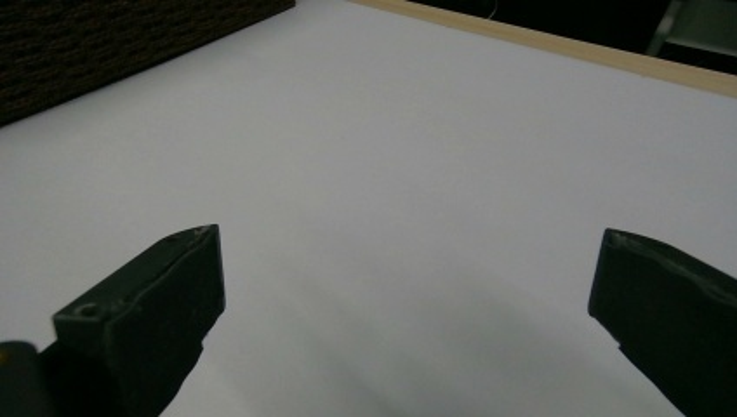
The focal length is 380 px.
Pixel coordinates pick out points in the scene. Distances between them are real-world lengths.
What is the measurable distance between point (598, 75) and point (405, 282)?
0.276 meters

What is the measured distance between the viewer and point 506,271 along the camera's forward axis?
20.0 cm

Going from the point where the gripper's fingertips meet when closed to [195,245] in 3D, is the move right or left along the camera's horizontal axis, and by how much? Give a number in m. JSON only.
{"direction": "left", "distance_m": 0.044}

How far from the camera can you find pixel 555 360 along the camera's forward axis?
0.550 ft

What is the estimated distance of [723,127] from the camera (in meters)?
0.272

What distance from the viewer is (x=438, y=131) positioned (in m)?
0.289

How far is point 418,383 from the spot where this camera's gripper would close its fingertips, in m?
0.088

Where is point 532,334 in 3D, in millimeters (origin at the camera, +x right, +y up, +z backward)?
(77, -59, -176)

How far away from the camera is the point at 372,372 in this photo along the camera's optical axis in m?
0.169

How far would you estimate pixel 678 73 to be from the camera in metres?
0.368

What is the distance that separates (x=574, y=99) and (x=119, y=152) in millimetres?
367

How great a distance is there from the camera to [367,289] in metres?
0.198

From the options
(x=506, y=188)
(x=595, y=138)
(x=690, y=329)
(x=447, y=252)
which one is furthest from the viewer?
(x=595, y=138)

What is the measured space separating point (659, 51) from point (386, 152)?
1.505 m

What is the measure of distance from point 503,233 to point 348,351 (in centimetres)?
11.0

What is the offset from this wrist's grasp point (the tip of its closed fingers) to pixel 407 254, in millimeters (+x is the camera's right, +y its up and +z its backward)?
(13, -19, -100)

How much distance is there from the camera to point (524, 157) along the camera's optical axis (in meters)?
0.263

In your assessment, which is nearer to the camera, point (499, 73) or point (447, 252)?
point (447, 252)

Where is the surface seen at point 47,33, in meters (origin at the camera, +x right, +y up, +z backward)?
(-0.266, 0.145, -0.312)

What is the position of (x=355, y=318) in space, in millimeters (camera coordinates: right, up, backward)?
(-6, -55, -187)

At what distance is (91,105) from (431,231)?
1.095 ft

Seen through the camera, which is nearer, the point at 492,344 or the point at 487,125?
the point at 492,344

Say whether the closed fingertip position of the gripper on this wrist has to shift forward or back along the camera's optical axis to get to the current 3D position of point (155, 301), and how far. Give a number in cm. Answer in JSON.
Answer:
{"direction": "back", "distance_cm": 4.8}

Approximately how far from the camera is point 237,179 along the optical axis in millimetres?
263

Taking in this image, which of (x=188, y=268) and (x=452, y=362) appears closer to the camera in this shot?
(x=188, y=268)

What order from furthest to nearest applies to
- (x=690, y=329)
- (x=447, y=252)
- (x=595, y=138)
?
(x=595, y=138) > (x=447, y=252) > (x=690, y=329)

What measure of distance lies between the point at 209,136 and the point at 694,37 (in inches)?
63.25
